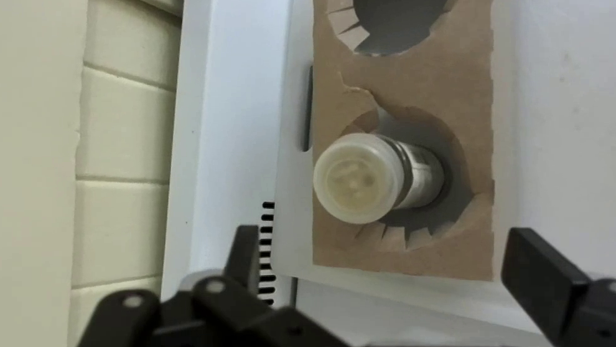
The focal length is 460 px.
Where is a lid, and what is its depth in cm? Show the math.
Position in the image: (358, 174)
Endpoints: (327, 210), (390, 147)
Apparent size = sqrt((390 - 327)^2 + (210 - 147)^2) = 89 px
Actual size ≈ 4.7 cm
Distance from the camera = focal length * actual size / apparent size = 460 * 4.7 / 89 = 24.3 cm
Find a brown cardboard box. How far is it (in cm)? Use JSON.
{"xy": [427, 81], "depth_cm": 24.9}
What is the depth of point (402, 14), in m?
0.27
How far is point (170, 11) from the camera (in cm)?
39.6
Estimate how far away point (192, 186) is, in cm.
36.7
